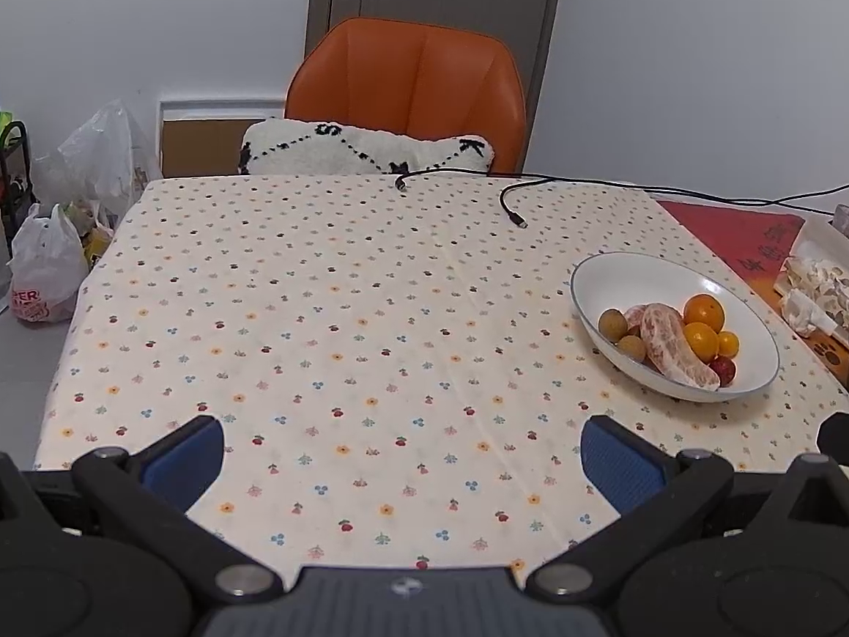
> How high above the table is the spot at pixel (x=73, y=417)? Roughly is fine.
0 cm.
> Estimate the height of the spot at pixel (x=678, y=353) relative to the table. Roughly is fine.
3 cm.
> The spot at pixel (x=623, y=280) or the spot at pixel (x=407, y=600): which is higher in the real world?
The spot at pixel (x=407, y=600).
